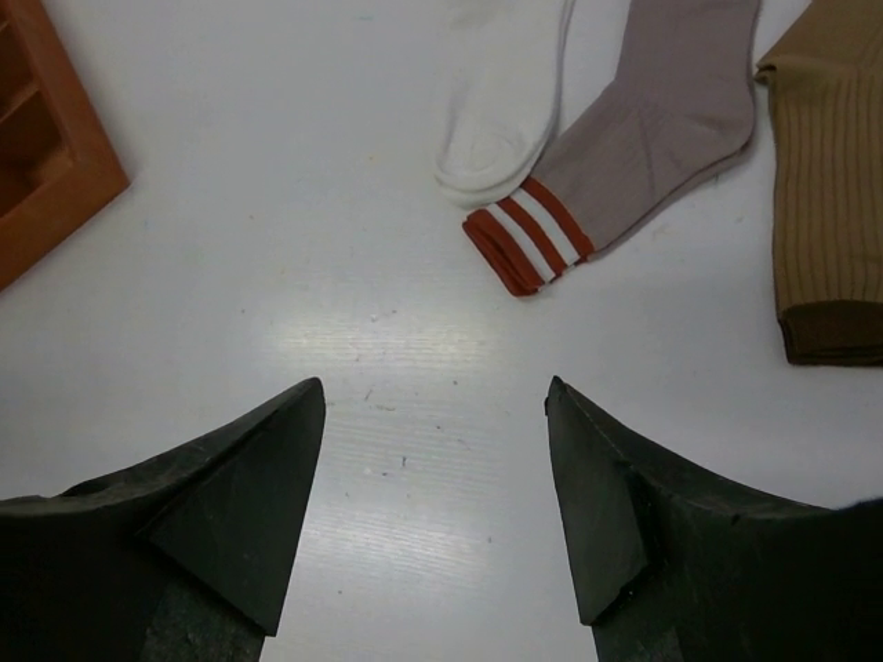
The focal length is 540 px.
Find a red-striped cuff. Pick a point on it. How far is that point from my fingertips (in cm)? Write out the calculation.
Where the fingertips would meet: pixel (433, 395), depth: about 14.9 cm
Red-striped cuff: pixel (529, 237), depth: about 35.1 cm
Forward = object depth - fingertip depth = 35.1 - 14.9 = 20.2 cm
Right of the fingertips: about 5.5 cm
Down from the fingertips: about -7.7 cm
Straight-line distance = sqrt(forward^2 + right^2 + down^2) = sqrt(20.2^2 + 5.5^2 + (-7.7)^2) = 22.3 cm
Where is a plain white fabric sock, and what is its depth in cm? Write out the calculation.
Pixel: (498, 104)
Edge pixels: (441, 96), (558, 107)
Span in pixels = sqrt((558 - 441)^2 + (107 - 96)^2) = 118 px
Actual span: about 8.6 cm
Distance = focal length * actual span / span in pixels = 540 * 8.6 / 118 = 39.4 cm
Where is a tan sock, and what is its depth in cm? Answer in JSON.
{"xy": [822, 69], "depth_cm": 31.5}
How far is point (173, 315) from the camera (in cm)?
42.9
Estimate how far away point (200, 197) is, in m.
0.44
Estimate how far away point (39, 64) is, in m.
0.45
